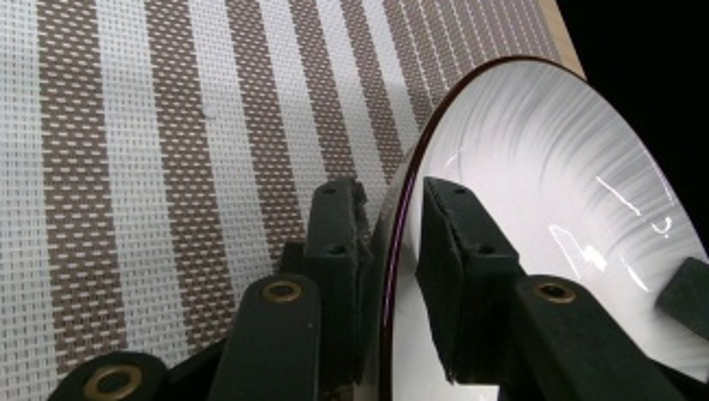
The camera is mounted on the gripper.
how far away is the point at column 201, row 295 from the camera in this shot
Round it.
The depth is 4 in.
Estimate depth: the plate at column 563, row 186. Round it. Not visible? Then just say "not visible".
Maybe 7 in.
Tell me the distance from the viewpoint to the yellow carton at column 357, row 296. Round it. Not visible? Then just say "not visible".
not visible
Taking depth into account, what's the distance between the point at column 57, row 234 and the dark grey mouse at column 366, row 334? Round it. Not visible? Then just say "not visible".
not visible
